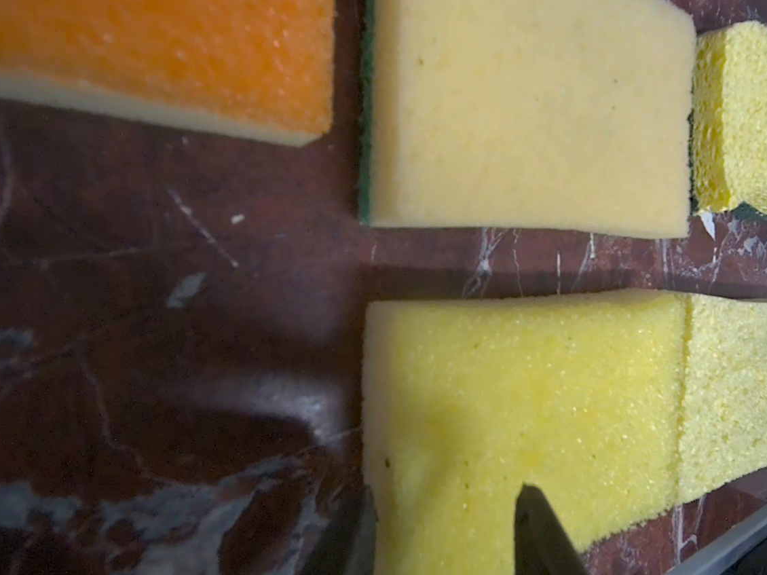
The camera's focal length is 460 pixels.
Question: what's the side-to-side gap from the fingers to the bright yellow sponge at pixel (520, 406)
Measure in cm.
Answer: 2.0 right

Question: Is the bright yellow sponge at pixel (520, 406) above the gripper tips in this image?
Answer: yes

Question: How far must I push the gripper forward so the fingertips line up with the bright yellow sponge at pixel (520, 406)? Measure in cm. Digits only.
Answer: 2.5

